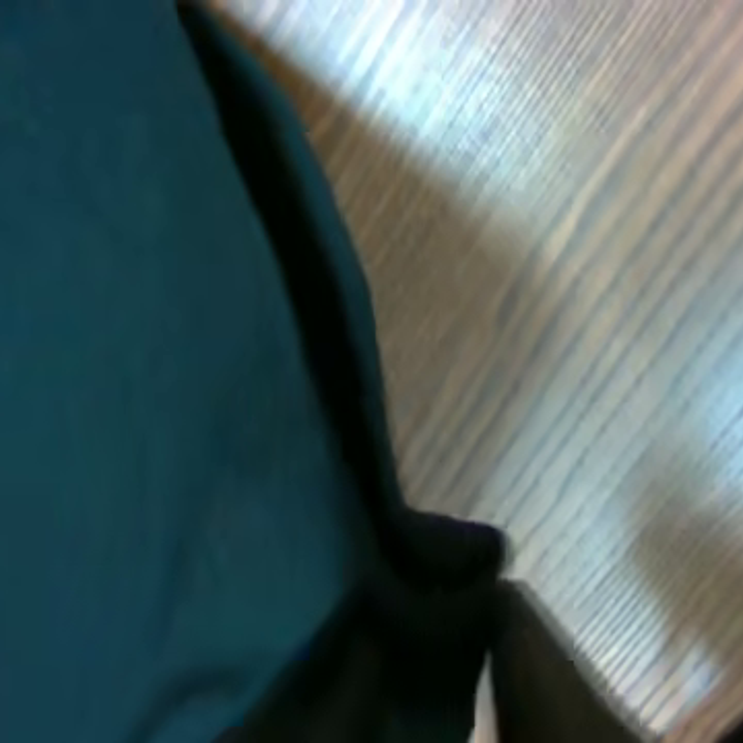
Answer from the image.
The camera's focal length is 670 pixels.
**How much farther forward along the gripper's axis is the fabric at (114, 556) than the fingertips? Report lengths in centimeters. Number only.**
15.5

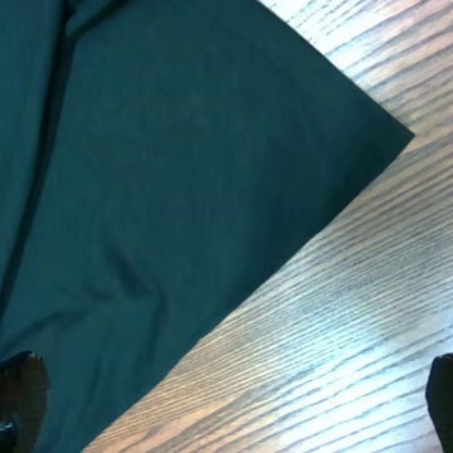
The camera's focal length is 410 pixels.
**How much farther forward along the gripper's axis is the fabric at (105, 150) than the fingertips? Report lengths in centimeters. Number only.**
17.9

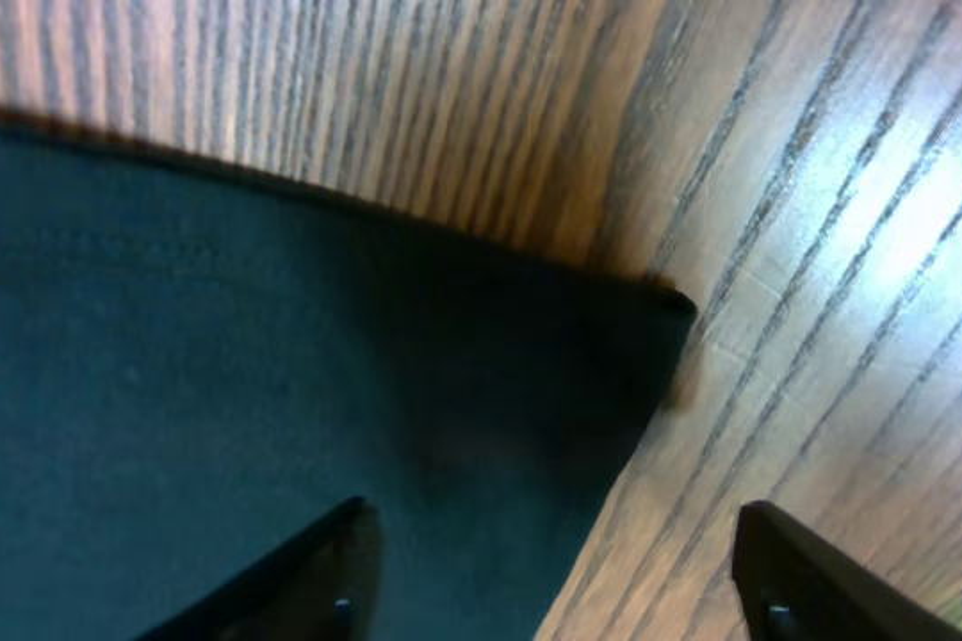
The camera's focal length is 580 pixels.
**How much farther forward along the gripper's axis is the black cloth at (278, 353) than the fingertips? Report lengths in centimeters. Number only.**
2.2

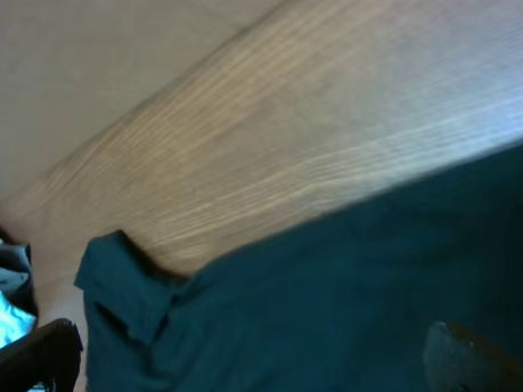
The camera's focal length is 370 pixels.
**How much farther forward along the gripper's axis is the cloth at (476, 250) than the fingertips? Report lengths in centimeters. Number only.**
12.2

